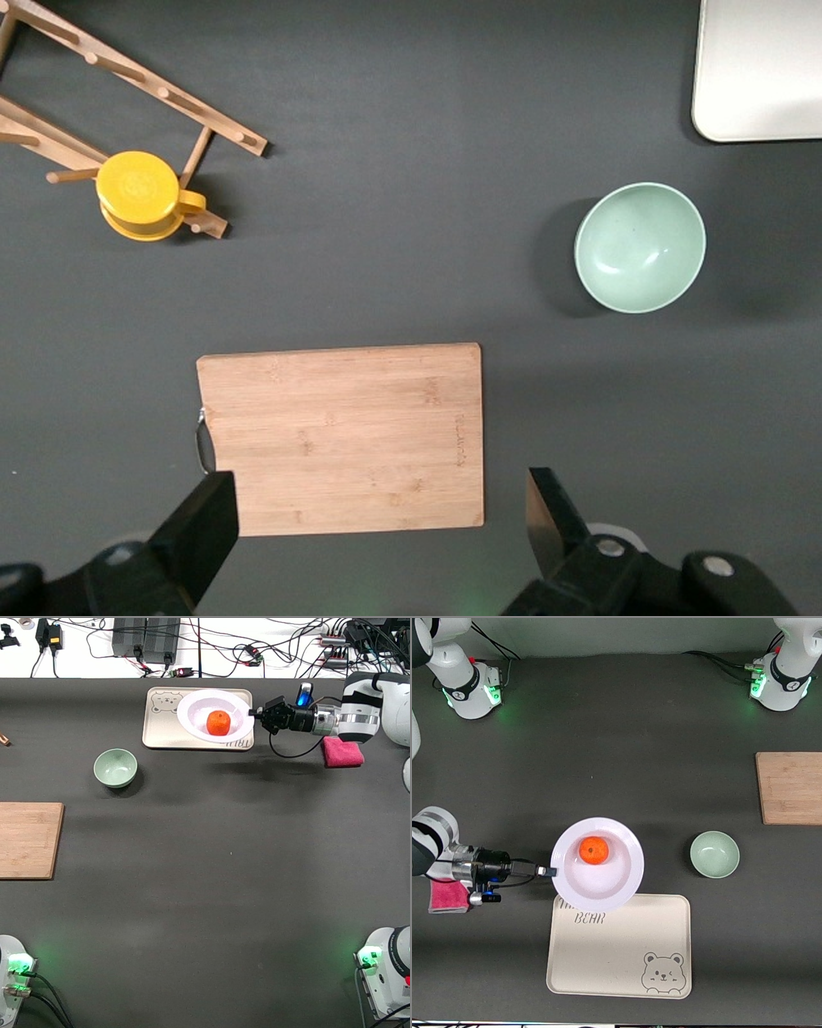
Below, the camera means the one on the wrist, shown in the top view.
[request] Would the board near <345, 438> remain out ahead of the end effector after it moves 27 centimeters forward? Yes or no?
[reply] Yes
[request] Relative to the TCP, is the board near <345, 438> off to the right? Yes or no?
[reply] No
